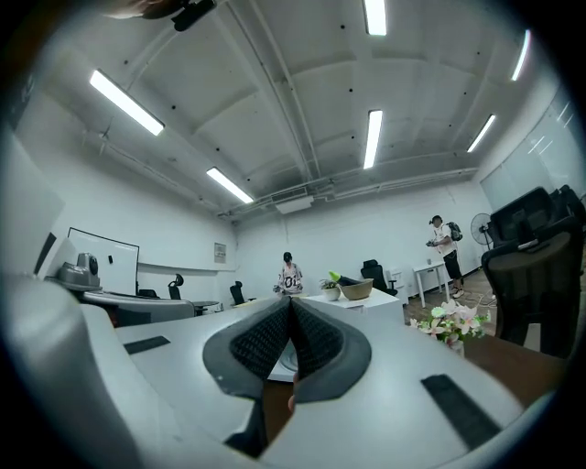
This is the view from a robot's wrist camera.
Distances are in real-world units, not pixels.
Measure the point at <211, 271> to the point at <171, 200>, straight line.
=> Approximately 6.8 feet
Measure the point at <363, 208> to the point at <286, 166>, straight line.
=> Approximately 7.6 feet
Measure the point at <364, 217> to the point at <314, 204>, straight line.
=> Approximately 4.8 feet
